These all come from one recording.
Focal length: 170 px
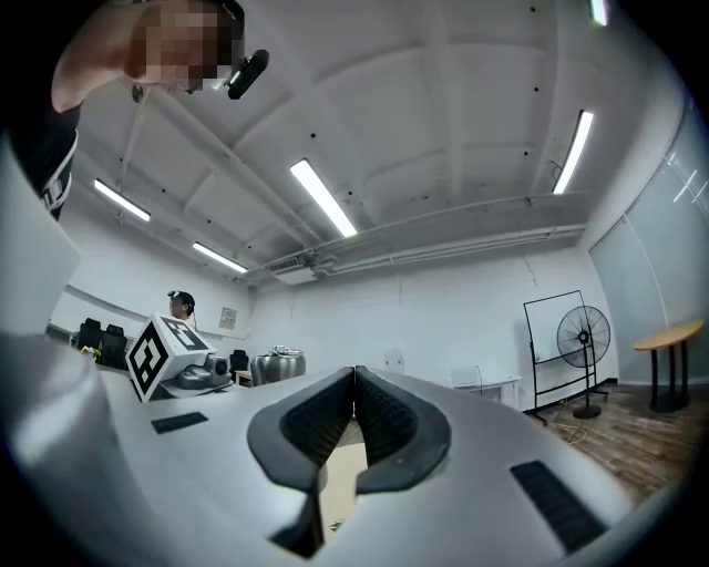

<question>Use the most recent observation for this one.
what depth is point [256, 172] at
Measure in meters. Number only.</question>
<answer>1.96</answer>
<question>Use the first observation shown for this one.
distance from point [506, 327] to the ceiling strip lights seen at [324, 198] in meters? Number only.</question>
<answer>3.10</answer>
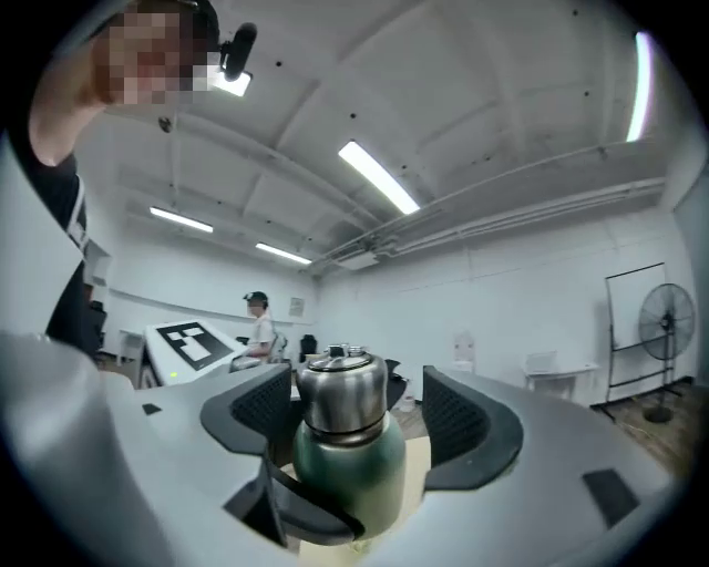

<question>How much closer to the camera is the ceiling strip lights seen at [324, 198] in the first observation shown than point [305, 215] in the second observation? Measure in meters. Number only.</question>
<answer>1.37</answer>
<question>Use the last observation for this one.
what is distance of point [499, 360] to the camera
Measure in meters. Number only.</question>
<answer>1.78</answer>
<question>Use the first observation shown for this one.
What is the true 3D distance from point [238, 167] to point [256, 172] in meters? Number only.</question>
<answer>0.27</answer>
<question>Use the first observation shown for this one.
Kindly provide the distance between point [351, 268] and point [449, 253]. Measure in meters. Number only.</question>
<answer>1.66</answer>
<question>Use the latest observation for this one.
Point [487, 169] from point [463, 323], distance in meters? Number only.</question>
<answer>2.49</answer>
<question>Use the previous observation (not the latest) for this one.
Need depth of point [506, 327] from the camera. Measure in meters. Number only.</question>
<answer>2.01</answer>
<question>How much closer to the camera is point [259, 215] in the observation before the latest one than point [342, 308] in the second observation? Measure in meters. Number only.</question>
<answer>1.64</answer>
